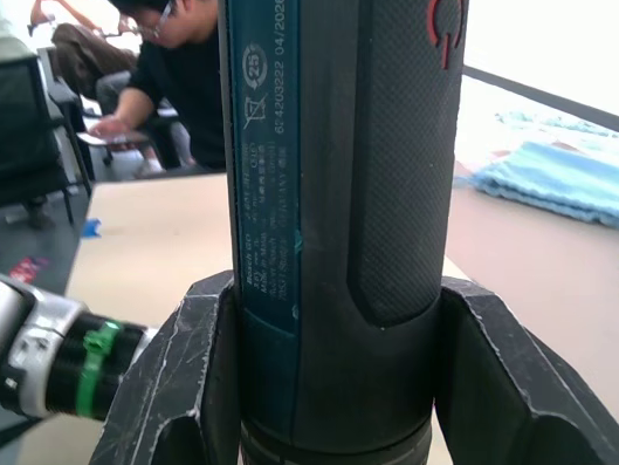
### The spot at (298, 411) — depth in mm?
around 76 mm

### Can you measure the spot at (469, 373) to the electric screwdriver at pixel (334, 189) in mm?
around 35 mm

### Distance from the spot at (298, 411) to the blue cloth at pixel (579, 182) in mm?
around 673 mm

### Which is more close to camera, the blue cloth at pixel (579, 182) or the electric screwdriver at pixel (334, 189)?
the electric screwdriver

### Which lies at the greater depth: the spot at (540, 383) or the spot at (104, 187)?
the spot at (104, 187)

